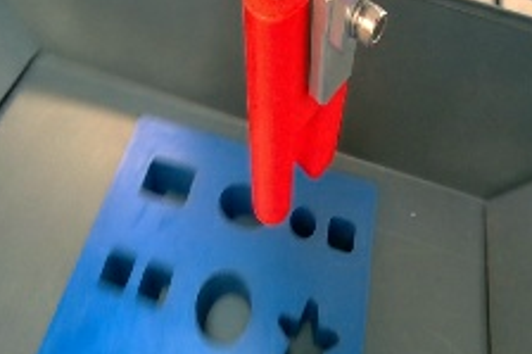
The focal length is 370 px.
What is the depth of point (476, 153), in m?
0.36
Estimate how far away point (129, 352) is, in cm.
26.4
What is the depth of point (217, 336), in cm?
31.6
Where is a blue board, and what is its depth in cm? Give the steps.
Location: (181, 314)
Edge pixels: (72, 277), (366, 299)
Apparent size = sqrt((366 - 72)^2 + (299 - 277)^2) = 295 px
Actual size ≈ 22.9 cm
Depth = focal length * actual size / apparent size = 370 * 22.9 / 295 = 28.7 cm
